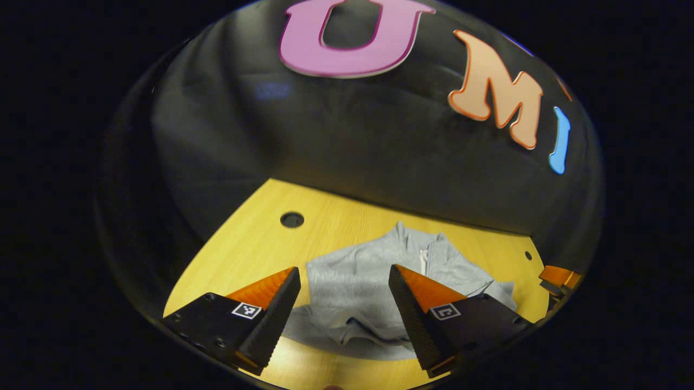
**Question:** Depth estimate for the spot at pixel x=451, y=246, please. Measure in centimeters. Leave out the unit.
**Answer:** 32

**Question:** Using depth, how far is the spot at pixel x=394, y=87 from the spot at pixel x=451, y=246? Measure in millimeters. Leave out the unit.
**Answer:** 385

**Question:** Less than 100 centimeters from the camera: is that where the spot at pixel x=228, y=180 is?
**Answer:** yep

